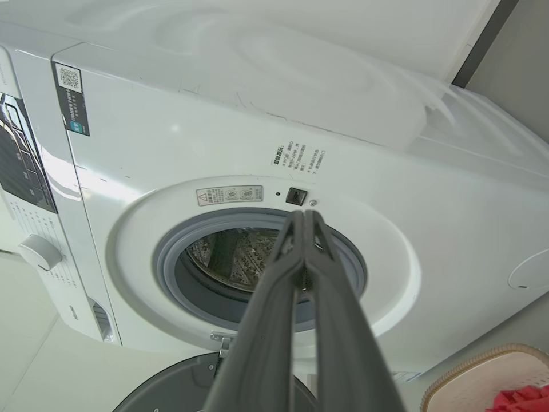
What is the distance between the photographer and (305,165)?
0.941ft

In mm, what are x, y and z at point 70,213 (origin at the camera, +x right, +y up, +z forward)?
(-254, -9, 368)

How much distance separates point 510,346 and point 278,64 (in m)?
0.51

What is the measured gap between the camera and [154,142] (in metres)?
0.28

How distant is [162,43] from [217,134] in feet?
0.49

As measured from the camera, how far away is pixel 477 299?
43.0 centimetres

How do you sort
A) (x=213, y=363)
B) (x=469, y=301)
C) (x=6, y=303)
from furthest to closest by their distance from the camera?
(x=6, y=303)
(x=213, y=363)
(x=469, y=301)

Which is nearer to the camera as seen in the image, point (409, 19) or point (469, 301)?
point (469, 301)

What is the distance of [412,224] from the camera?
1.077 ft

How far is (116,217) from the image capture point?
0.36m

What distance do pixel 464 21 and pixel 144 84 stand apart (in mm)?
814

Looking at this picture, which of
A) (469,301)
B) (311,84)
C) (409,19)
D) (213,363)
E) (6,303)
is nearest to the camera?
(311,84)

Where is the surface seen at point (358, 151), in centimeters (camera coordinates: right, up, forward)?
(8.4, 5.5, 27.1)

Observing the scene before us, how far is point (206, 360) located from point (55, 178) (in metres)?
0.43

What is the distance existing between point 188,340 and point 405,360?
18.85 inches

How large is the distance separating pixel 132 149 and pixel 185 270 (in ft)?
0.96

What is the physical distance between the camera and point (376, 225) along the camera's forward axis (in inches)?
14.15

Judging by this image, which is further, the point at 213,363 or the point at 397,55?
the point at 397,55

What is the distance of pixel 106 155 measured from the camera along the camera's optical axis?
302 millimetres

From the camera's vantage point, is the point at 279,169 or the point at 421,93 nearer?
the point at 279,169

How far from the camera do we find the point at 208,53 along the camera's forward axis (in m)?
0.34

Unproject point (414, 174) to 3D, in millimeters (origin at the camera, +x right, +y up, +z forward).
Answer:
(148, 34, 282)

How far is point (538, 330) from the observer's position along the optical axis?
1.417ft
